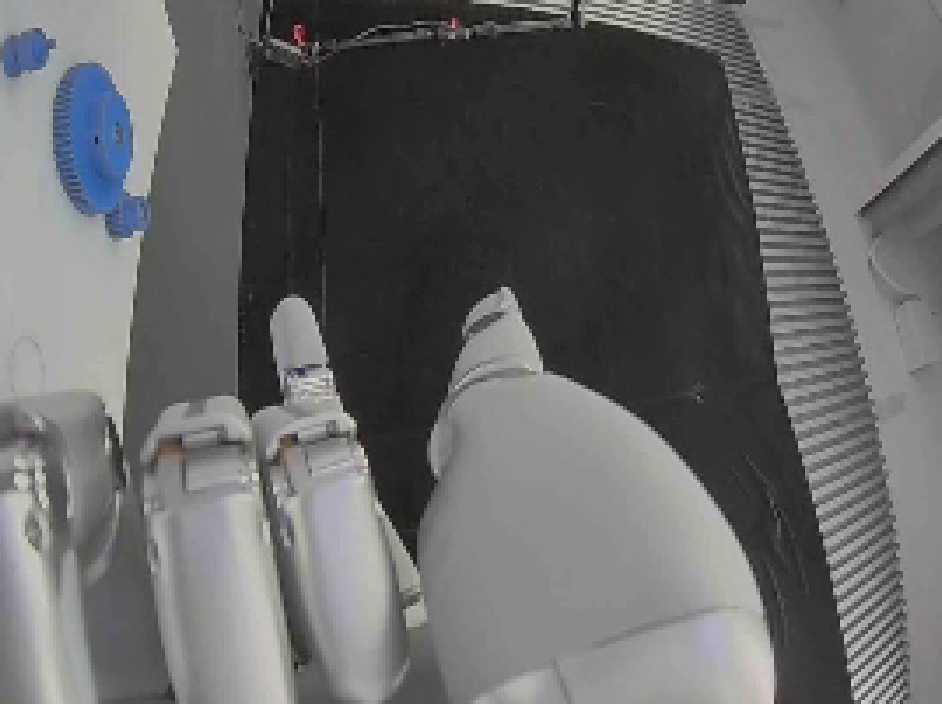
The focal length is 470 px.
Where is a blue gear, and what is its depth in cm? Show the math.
Pixel: (89, 117)
Opposite edges: (92, 64), (92, 215)
Apparent span = 215 − 64 = 151 px
Real span ≈ 6.1 cm
Depth = focal length × real span / apparent span = 470 × 6.1 / 151 = 19.0 cm
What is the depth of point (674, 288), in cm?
108.4
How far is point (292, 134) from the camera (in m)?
0.94
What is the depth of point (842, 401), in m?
1.24
